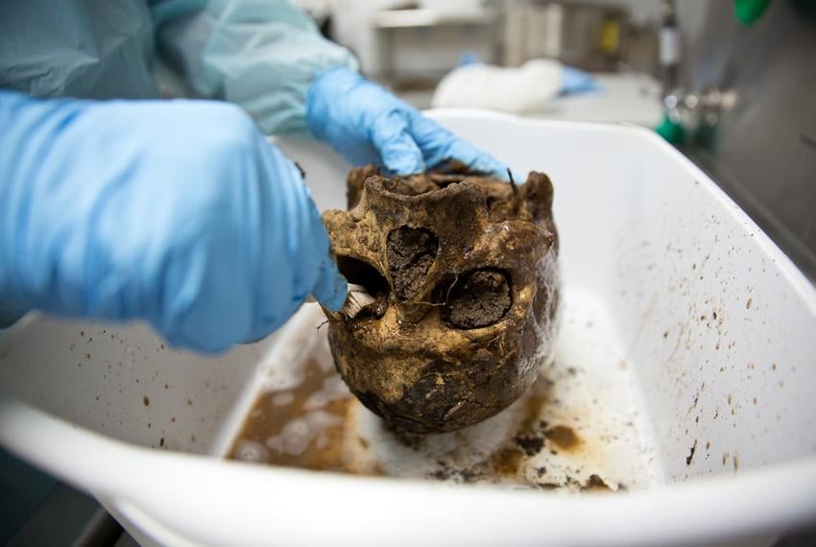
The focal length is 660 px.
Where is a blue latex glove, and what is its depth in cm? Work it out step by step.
Location: (383, 128)
Edges: (308, 97), (506, 178)
Size in pixels = sqrt((506 - 308)**2 + (178 - 97)**2) = 214 px
Actual size ~ 15.8 cm
Depth = focal length * actual size / size in pixels = 660 * 15.8 / 214 = 48.7 cm
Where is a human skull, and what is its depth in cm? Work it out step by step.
Location: (444, 295)
Edges: (427, 431), (458, 176)
Size in pixels = sqrt((458 - 427)**2 + (431 - 176)**2) = 257 px
Actual size ~ 13.3 cm
Depth = focal length * actual size / size in pixels = 660 * 13.3 / 257 = 34.2 cm
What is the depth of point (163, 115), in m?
0.240
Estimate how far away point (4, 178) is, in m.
0.232
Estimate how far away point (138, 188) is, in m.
0.232
